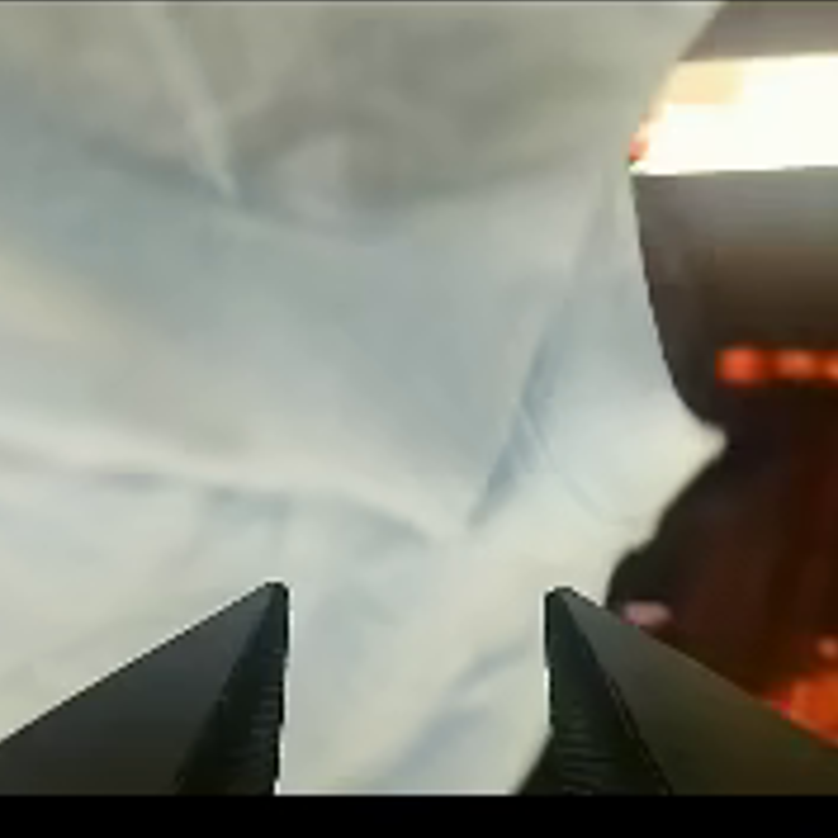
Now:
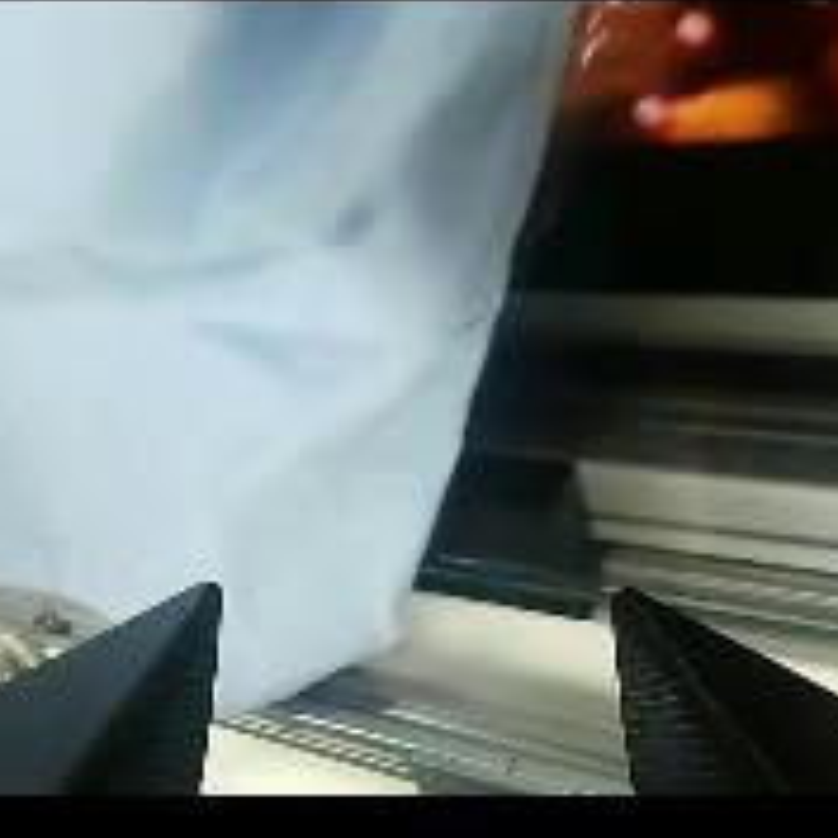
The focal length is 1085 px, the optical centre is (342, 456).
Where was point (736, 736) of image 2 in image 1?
on the gripper
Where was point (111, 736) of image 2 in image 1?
on the gripper
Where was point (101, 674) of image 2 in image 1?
on the gripper
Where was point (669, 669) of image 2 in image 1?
on the gripper
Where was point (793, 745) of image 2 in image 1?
on the gripper
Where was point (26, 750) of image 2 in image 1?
on the gripper
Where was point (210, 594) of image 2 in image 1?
on the gripper
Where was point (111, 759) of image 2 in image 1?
on the gripper
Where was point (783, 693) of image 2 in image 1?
on the gripper
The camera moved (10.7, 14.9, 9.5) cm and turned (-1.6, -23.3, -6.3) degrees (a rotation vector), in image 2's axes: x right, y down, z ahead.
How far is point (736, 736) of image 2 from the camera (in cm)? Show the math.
Match in image 1: it moves with the camera, so can't triangulate
Estimated depth ≈ 12.0 cm
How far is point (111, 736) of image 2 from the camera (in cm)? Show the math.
Match in image 1: it moves with the camera, so can't triangulate
Estimated depth ≈ 11.9 cm
